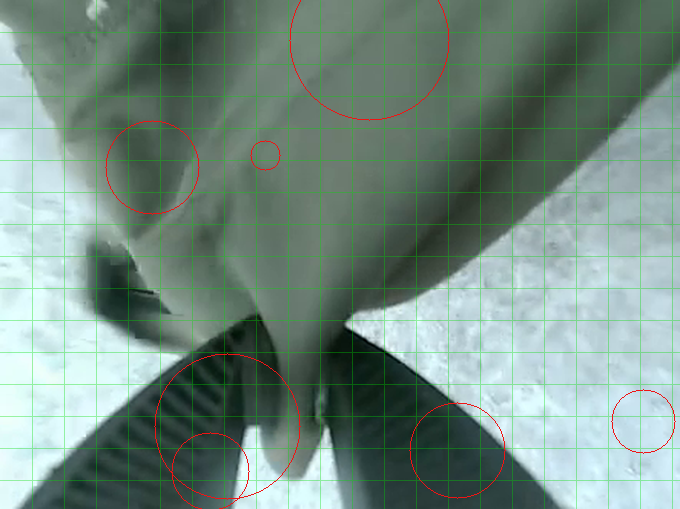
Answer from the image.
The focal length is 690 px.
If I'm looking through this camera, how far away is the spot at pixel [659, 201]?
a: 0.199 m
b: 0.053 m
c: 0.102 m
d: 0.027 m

a

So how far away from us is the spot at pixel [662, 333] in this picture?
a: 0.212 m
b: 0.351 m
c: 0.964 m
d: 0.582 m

a

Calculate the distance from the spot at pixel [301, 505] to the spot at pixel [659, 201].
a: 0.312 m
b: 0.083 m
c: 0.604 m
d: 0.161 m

d

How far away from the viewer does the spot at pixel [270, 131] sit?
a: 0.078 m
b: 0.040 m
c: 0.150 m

c

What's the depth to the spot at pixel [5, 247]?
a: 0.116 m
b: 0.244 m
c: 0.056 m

b

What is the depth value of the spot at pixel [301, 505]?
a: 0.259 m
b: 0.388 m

a

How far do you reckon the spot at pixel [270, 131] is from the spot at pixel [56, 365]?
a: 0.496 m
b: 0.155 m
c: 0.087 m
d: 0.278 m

b

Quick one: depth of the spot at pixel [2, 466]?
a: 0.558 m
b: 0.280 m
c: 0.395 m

b

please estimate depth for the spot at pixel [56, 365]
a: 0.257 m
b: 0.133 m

a

